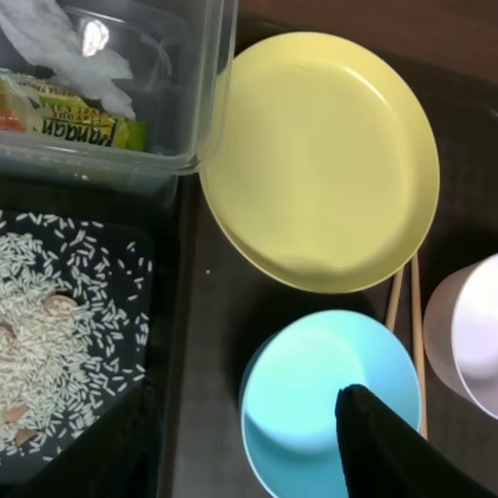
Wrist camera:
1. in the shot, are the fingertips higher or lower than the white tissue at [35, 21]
lower
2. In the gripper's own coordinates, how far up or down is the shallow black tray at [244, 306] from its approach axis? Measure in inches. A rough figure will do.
down by 4 inches
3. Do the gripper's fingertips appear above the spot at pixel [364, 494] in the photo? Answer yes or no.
yes
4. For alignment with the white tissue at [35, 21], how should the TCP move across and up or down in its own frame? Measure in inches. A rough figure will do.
left by 5 inches / up by 3 inches
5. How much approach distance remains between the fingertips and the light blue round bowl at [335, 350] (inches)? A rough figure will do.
about 7 inches
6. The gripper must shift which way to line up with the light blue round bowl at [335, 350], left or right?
right
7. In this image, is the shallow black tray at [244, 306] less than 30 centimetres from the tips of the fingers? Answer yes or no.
yes
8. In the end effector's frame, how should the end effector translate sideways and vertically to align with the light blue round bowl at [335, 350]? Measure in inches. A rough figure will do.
right by 3 inches / down by 5 inches
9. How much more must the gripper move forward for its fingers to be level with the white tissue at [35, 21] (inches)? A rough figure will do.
about 9 inches
